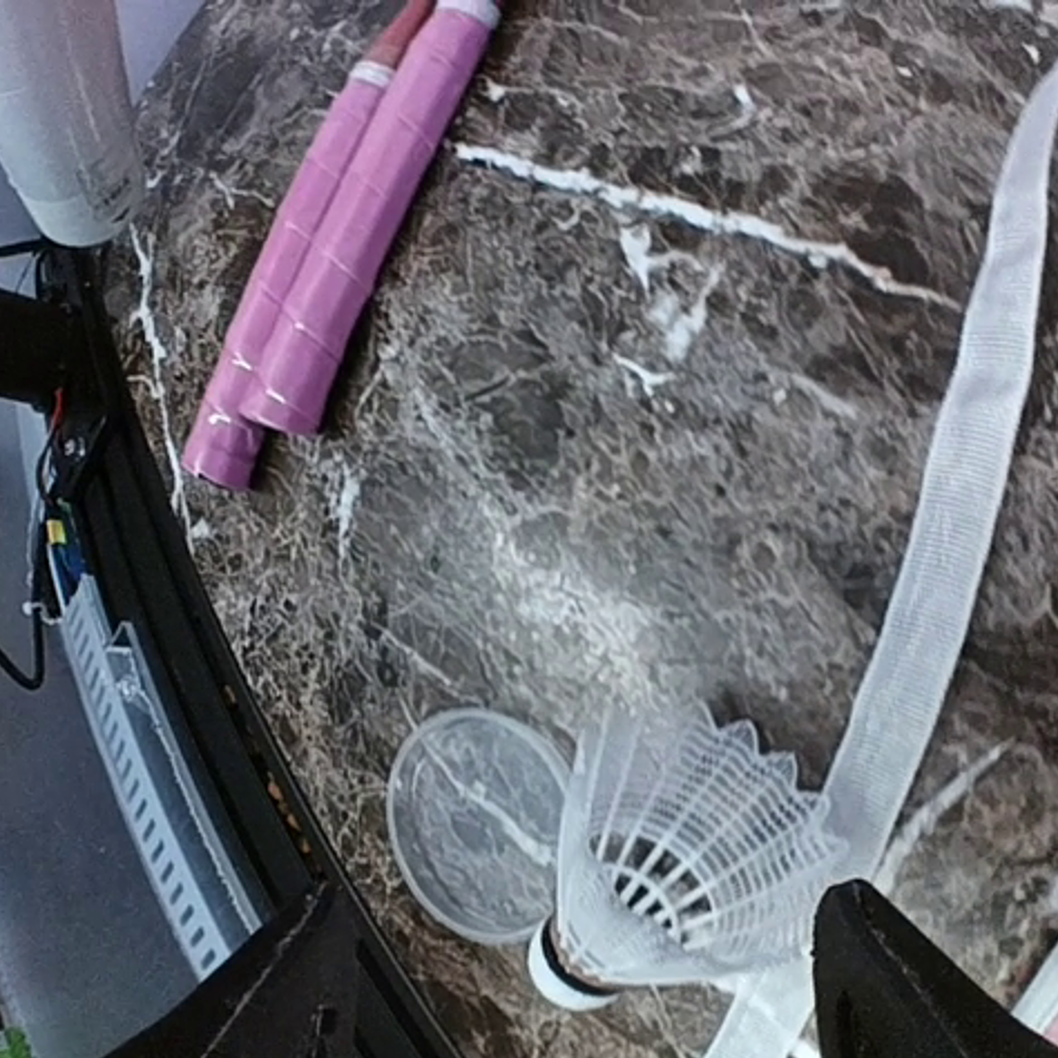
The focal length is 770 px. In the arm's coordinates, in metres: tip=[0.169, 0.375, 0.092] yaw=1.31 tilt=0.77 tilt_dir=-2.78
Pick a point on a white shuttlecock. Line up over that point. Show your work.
White shuttlecock: at (699, 860)
Spot straight below the gripper: (762, 812)
Gap right in the image ≈ -0.015 m
Gap up in the image ≈ -0.013 m
Image right, in the arm's axes = (cos(yaw), sin(yaw)) = (cos(1.31), sin(1.31)) = (0.258, 0.966)
Image up, in the arm's axes = (-sin(yaw), cos(yaw)) = (-0.966, 0.258)
Move = gap right · image right + gap up · image up = -0.015 · (0.258, 0.966) + (-0.013) · (-0.966, 0.258) = (0.009, -0.018) m
Target = tip + move = (0.169, 0.375) + (0.009, -0.018) = (0.178, 0.357) m
Distance to move = √(0.009² + (-0.018)²) = 0.02012 m
Lined up before moving (within 0.02 m)? 0.02012 ≥ 0.02, so no
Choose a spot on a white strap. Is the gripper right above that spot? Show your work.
White strap: at (967, 469)
Spot straight below the gripper: (762, 812)
Gap right in the image ≈ 0.050 m
Gap up in the image ≈ 0.073 m
Image right, in the arm's axes = (cos(yaw), sin(yaw)) = (cos(1.31), sin(1.31)) = (0.258, 0.966)
Image up, in the arm's axes = (-sin(yaw), cos(yaw)) = (-0.966, 0.258)
Move = gap right · image right + gap up · image up = 0.050 · (0.258, 0.966) + 0.073 · (-0.966, 0.258) = (-0.058, 0.067) m
Target = tip + move = (0.169, 0.375) + (-0.058, 0.067) = (0.111, 0.442) m
Distance to move = √((-0.058)² + 0.067²) = 0.089 m
Lined up (within 0.02 m)? 0.089 ≥ 0.02, so no
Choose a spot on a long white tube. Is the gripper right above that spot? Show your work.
Long white tube: at (39, 68)
Spot straight below the gripper: (762, 812)
Gap right in the image ≈ -0.207 m
Gap up in the image ≈ 0.241 m
Image right, in the arm's axes = (cos(yaw), sin(yaw)) = (cos(1.31), sin(1.31)) = (0.258, 0.966)
Image up, in the arm's axes = (-sin(yaw), cos(yaw)) = (-0.966, 0.258)
Move = gap right · image right + gap up · image up = -0.207 · (0.258, 0.966) + 0.241 · (-0.966, 0.258) = (-0.286, -0.138) m
Target = tip + move = (0.169, 0.375) + (-0.286, -0.138) = (-0.117, 0.237) m
Distance to move = √((-0.286)² + (-0.138)²) = 0.318 m
Lined up (within 0.02 m)? 0.318 ≥ 0.02, so no
